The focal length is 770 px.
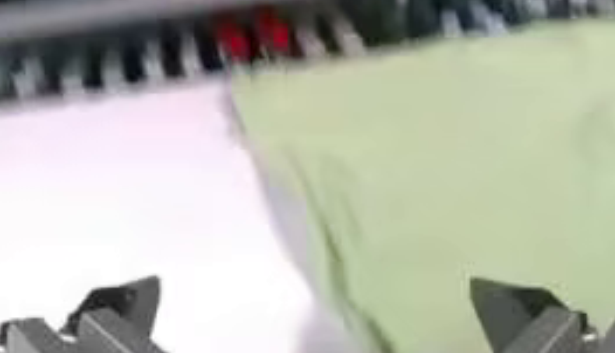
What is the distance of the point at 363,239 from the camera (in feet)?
1.252

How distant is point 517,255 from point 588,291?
35mm

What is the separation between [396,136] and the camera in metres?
0.462

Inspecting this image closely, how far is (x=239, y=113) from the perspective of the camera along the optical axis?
0.494m

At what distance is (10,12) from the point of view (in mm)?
1158

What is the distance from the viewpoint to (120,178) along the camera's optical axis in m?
0.438

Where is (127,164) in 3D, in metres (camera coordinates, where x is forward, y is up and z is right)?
(0.450, 0.008, -0.107)

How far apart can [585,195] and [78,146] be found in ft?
0.965

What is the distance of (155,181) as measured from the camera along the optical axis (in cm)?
43.5

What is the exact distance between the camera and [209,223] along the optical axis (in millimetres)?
401

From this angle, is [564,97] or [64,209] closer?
[64,209]

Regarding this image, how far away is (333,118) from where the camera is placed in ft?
1.590

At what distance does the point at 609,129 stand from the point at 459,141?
0.088m

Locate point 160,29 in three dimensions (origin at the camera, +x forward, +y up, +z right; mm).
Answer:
(1311, 258, -259)

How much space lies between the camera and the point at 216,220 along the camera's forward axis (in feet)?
1.321

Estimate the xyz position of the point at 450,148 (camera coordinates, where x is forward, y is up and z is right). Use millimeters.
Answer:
(446, 17, 81)

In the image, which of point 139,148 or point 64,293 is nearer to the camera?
point 64,293

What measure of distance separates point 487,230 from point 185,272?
0.484 ft

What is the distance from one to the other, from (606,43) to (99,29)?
961mm

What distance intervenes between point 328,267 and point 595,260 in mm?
122
